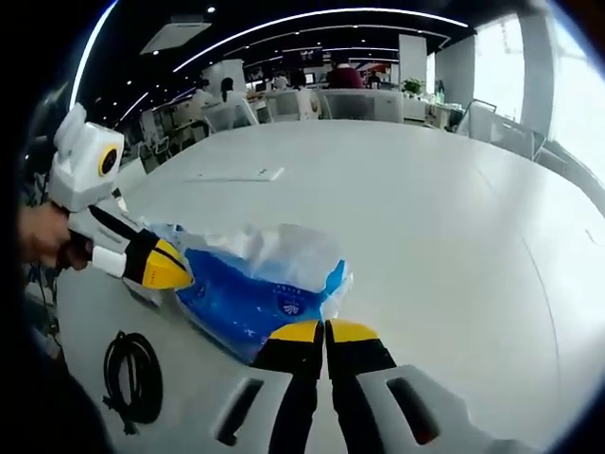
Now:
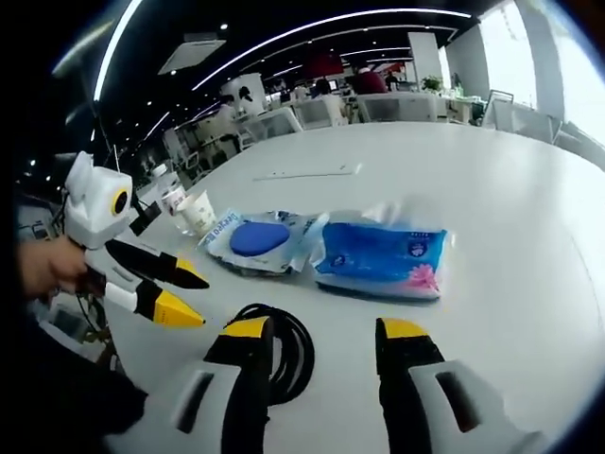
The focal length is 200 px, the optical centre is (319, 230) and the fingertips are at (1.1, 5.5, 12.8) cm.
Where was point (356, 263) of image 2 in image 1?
[210, 301]
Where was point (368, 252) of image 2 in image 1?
[224, 292]
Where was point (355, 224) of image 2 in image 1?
[217, 255]
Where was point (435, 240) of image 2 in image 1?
[315, 301]
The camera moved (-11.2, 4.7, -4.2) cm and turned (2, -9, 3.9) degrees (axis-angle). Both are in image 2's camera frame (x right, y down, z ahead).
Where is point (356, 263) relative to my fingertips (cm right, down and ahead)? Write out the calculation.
In image 1: (210, 301)
Lens distortion: too large to triangulate
Estimated depth ≈ 21.0 cm
Right of the camera = (x − centre x) × depth / focal length = (356 − 319) × 21.0 / 200 = 3.9 cm
Down from the camera = (y − centre y) × depth / focal length = (263 − 230) × 21.0 / 200 = 3.5 cm
From the fingertips = (right, down, depth) − fingertips = (3.9, 3.5, 21.0) − (1.1, 5.5, 12.8) = (2.8, -2.0, 8.2) cm
Would the fingertips close on that exact spot? no
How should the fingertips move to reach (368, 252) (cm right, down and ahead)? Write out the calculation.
In image 1: (224, 292)
Lens distortion: too large to triangulate
Estimated depth ≈ 21.2 cm
Right of the camera = (x − centre x) × depth / focal length = (368 − 319) × 21.2 / 200 = 5.2 cm
Down from the camera = (y − centre y) × depth / focal length = (252 − 230) × 21.2 / 200 = 2.3 cm
From the fingertips = (right, down, depth) − fingertips = (5.2, 2.3, 21.2) − (1.1, 5.5, 12.8) = (4.1, -3.2, 8.4) cm
Would the fingertips close on that exact spot? no
